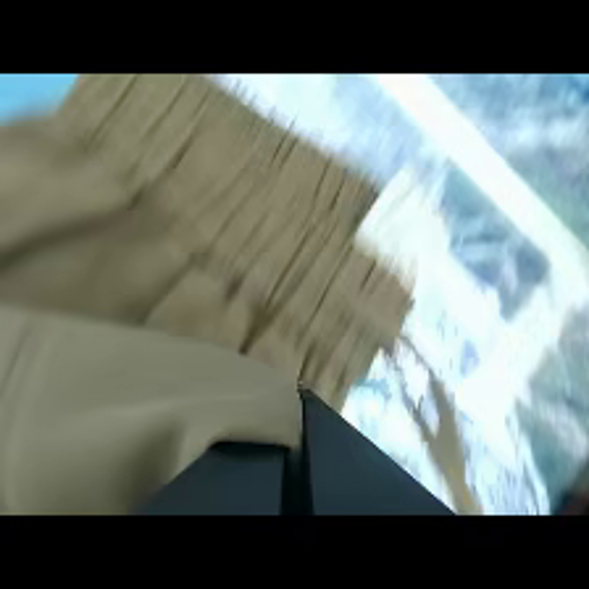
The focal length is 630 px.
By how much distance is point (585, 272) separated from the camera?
361 mm

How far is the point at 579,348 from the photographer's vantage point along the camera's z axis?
350mm
